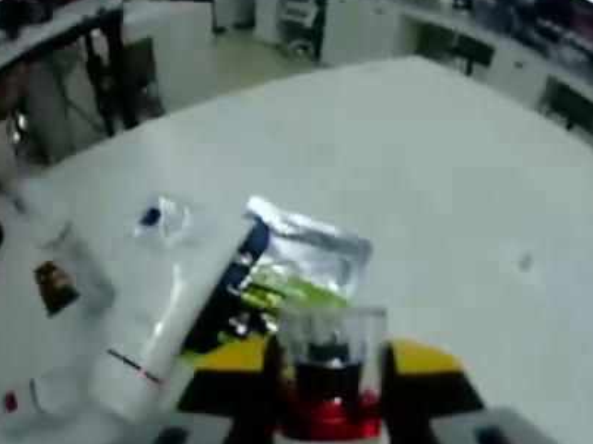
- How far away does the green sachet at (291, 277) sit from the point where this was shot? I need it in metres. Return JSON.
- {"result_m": 0.240}
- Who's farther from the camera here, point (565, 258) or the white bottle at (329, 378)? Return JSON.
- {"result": "point (565, 258)"}
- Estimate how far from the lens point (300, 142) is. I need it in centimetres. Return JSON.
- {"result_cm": 38.0}
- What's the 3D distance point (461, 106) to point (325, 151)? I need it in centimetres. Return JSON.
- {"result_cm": 36.3}
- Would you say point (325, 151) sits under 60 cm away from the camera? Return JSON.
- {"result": true}
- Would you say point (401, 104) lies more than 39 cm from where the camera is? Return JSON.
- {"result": true}
